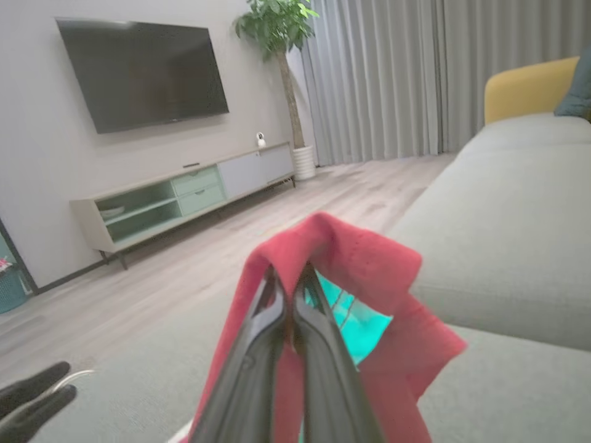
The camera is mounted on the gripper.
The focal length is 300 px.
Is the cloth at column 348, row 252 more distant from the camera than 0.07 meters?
yes

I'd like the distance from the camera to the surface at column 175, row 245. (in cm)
228.7 centimeters

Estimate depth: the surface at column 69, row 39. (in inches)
77.6 inches

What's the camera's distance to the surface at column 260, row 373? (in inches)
2.5 inches

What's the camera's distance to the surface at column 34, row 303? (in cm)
175.1 centimeters

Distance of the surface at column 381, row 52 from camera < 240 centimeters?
no

